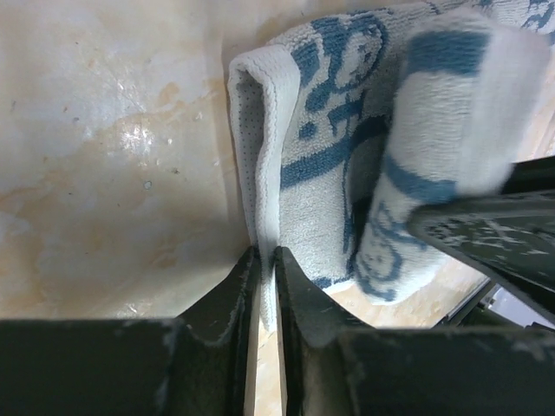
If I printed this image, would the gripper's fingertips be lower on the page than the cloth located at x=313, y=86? yes
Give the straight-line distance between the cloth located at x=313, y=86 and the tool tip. approximately 6.7 centimetres
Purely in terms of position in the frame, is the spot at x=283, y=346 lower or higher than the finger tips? lower
